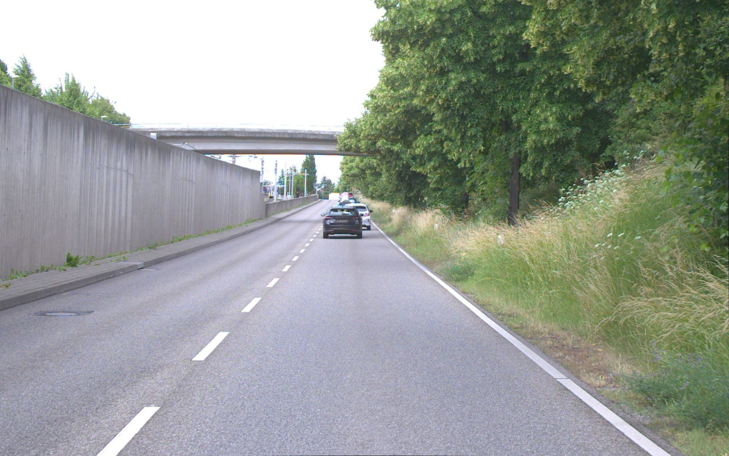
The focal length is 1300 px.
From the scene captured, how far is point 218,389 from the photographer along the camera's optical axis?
11070mm

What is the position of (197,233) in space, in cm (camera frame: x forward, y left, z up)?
(4838, 612, -37)

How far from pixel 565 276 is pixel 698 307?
27.0 feet

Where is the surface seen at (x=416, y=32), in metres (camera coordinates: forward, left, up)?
(31.84, -1.33, 4.64)

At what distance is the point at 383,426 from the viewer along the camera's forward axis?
9.21 meters

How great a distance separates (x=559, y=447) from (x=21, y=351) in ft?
23.4

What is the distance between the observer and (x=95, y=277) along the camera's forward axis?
24.8 meters

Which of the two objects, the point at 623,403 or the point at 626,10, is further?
the point at 626,10

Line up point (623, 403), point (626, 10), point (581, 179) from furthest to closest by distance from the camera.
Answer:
1. point (581, 179)
2. point (626, 10)
3. point (623, 403)

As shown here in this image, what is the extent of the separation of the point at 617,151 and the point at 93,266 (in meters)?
15.6

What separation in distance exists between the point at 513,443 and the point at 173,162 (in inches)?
1338

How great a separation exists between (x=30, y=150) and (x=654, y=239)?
12.3 meters

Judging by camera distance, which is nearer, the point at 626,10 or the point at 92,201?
the point at 626,10

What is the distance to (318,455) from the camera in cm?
817

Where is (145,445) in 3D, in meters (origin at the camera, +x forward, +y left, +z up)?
(8.42, 1.40, -1.42)

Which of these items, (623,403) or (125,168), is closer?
(623,403)

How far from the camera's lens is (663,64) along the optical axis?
1428 centimetres

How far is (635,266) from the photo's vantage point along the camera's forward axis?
49.8ft

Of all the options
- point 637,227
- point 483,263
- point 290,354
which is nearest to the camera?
point 290,354

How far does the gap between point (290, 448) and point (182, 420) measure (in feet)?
4.49

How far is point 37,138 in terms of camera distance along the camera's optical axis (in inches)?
943

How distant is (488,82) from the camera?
105 feet

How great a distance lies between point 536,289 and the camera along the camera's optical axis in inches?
841
